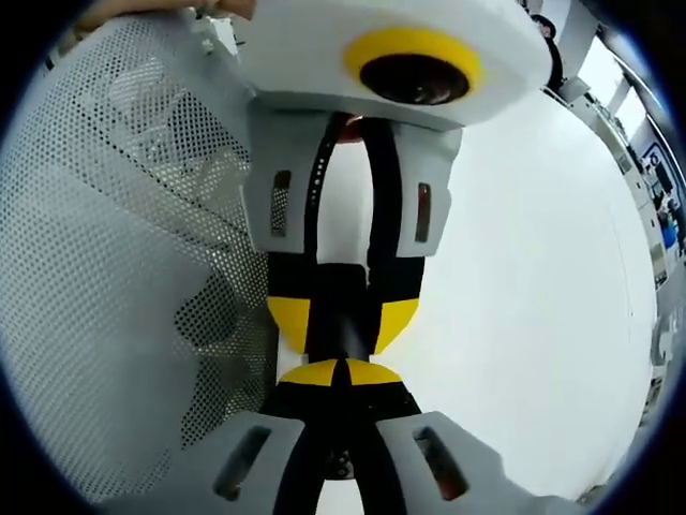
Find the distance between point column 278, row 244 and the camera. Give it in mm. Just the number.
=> 92
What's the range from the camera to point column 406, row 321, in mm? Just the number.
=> 115
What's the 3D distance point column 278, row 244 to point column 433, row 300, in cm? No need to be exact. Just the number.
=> 12
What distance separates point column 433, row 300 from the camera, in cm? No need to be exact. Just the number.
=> 16
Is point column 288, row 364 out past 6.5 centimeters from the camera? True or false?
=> true
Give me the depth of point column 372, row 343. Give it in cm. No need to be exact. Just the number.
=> 12
